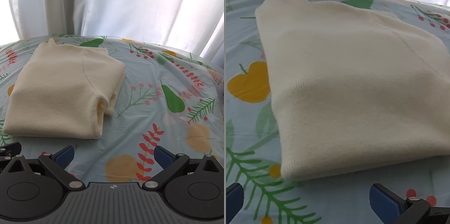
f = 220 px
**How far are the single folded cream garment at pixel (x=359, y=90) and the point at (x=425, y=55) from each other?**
approx. 11.1 centimetres

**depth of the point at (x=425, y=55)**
approx. 25.3 centimetres

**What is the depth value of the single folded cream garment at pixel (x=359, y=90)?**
approx. 20.6 centimetres

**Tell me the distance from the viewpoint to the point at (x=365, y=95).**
approx. 20.6 centimetres

